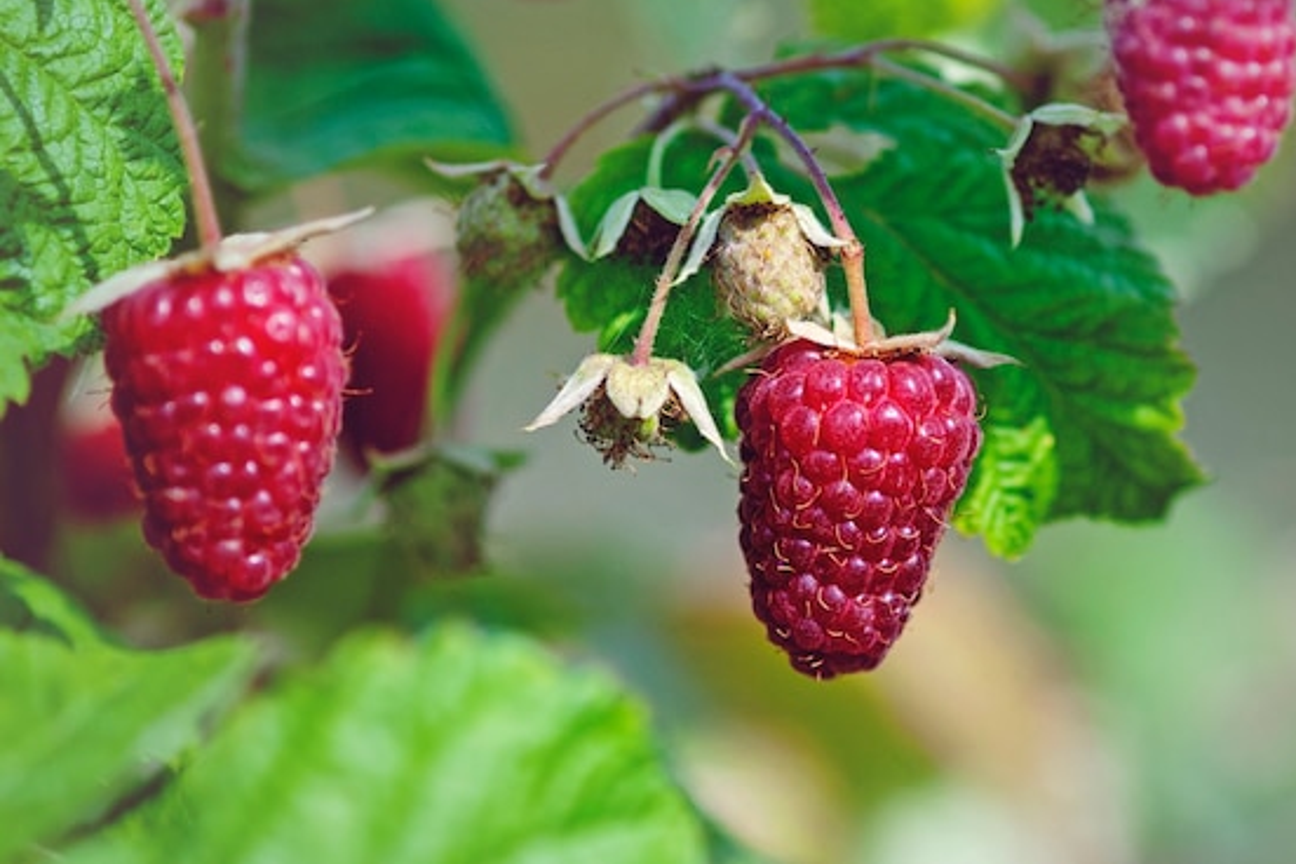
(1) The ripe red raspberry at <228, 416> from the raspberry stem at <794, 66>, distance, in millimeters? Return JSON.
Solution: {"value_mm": 57}
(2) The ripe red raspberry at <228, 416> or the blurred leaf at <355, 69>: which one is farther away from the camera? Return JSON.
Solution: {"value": "blurred leaf"}
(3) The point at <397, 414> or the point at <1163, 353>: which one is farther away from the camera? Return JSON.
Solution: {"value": "point at <397, 414>"}
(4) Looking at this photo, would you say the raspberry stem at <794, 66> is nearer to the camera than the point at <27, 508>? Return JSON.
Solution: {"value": true}
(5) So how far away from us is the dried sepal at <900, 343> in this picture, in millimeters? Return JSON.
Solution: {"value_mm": 262}
